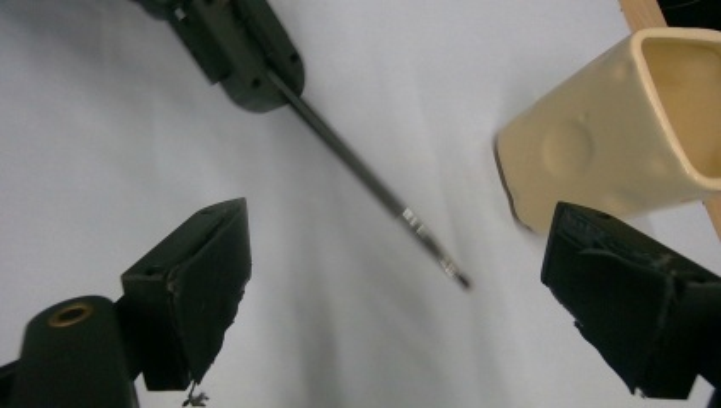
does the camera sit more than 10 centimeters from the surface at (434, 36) Yes.
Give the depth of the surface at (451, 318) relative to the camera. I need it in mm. 224 millimeters, roughly.
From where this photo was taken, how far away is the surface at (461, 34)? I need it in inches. It's about 11.4 inches away.
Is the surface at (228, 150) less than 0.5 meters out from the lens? Yes.
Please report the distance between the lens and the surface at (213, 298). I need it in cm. Somewhere near 7.5 centimeters.
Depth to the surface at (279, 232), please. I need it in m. Depth: 0.210 meters.
